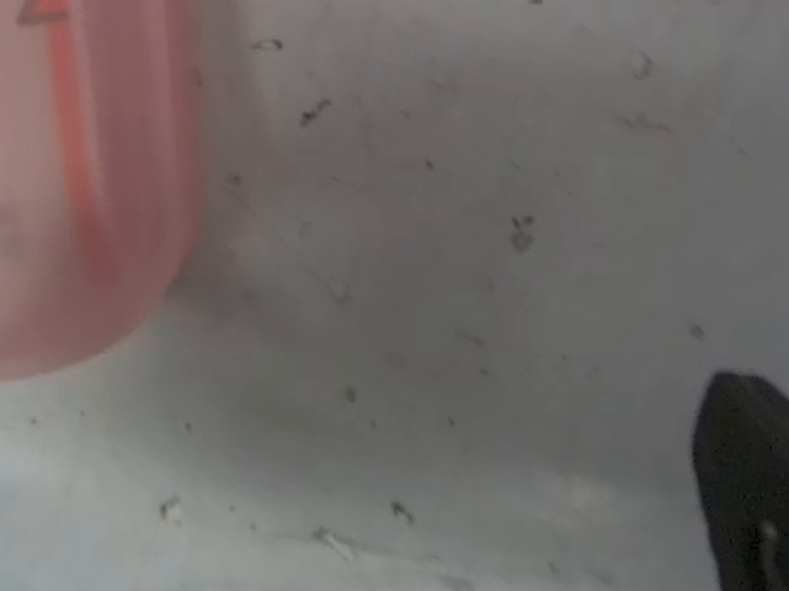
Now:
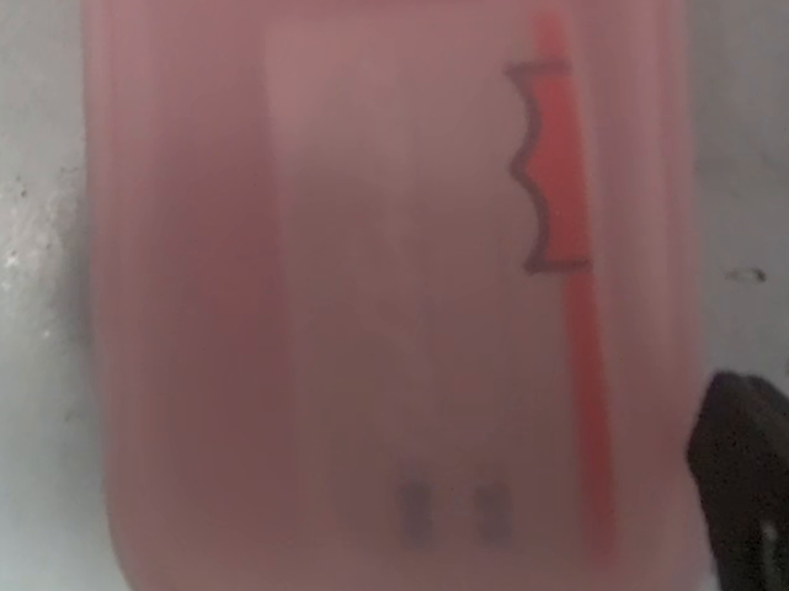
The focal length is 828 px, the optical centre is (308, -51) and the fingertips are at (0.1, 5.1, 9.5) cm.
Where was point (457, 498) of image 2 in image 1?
out of view
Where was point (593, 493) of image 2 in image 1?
[79, 202]
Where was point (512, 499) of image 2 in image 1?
[19, 212]
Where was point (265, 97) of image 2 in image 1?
out of view
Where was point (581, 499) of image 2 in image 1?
[70, 208]
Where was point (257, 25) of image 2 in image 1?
out of view
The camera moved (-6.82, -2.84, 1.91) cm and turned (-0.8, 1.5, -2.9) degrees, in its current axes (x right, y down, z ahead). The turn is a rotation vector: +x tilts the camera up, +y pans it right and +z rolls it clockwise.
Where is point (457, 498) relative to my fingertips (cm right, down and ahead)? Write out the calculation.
Match in image 1: out of view, so can't triangulate
Estimated depth: about 10.1 cm
Right of the camera: about 1.8 cm
Down from the camera: about 6.3 cm
From the fingertips = (right, down, depth) - fingertips = (1.8, 6.3, 10.1) - (0.1, 5.1, 9.5) = (1.7, 1.2, 0.6) cm
Between the fingers? maybe
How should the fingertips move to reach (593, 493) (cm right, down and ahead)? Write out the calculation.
Match in image 1: (79, 202)
Lens distortion: small
With the camera's turn undone = (79, 202) rotated by (0.8, -1.5, 2.9) degrees = (44, 179)
Shift in x = 44 - 593 = -549 px
Pixels from centre = 44 - 308 = -264 px
Depth = (focal length * move right - pixels from centre * move ahead) / shift = (828 * (-6.82) - (-264) * 1.91) / (-549) = (-5646.96 - (-504.24)) / (-549) = -5142.72 / (-549) = 9.4 cm
Right of the camera: about 3.2 cm
Down from the camera: about 5.7 cm
From the fingertips = (right, down, depth) - fingertips = (3.2, 5.7, 9.4) - (0.1, 5.1, 9.5) = (3.1, 0.6, -0.1) cm
Between the fingers? maybe
